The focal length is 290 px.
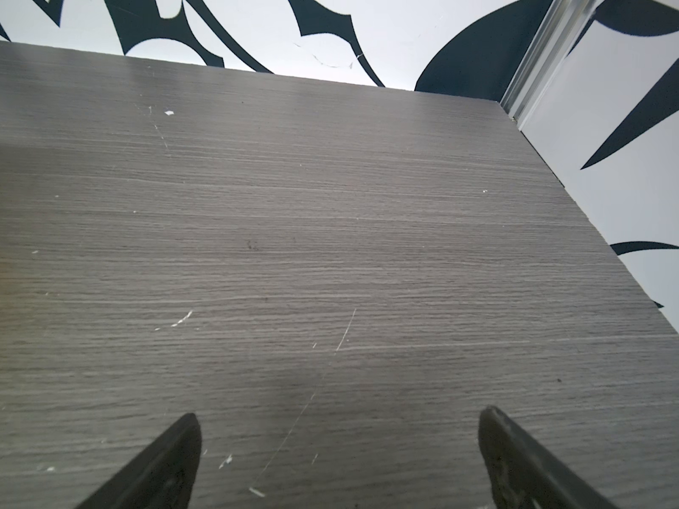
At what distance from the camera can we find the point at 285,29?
0.37m

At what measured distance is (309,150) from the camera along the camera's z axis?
0.27 meters

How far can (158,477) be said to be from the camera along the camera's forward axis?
7.3 cm

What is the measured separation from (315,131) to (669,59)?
330 millimetres

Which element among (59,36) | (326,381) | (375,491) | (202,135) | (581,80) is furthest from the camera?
(59,36)

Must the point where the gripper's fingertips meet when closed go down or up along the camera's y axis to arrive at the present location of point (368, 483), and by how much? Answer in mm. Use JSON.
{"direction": "down", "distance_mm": 44}

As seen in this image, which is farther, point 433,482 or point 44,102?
point 44,102

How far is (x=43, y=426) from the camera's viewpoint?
12.6cm

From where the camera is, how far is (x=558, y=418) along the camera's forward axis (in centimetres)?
15.2

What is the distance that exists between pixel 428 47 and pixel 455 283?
34.4 cm

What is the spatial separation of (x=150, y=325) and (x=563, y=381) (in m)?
0.24

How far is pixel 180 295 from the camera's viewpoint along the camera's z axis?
0.17 meters

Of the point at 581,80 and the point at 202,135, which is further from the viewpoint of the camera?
the point at 581,80

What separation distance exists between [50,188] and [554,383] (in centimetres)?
35.0

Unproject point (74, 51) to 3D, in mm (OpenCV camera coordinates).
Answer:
(-308, -223, 341)

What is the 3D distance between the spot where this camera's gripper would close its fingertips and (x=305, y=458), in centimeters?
5.1

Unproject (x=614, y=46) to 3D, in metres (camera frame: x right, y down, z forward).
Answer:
(0.294, -0.208, 0.293)

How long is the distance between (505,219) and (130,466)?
0.906 ft

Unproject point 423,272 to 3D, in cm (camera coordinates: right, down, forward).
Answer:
(5.9, 1.1, 19.8)

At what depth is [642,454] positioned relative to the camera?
0.479 feet

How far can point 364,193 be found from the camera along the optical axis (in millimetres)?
242

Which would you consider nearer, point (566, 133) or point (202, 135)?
point (202, 135)

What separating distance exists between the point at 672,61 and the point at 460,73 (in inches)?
8.61

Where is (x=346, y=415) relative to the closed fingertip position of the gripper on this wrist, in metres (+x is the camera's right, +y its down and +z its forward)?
(0.002, 0.024, 0.045)

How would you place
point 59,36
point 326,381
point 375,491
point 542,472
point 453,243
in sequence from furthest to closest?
point 59,36, point 453,243, point 326,381, point 375,491, point 542,472

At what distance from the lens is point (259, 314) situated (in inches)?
6.49

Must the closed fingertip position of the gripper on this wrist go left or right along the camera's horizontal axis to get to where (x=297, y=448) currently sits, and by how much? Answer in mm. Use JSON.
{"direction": "left", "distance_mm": 21}
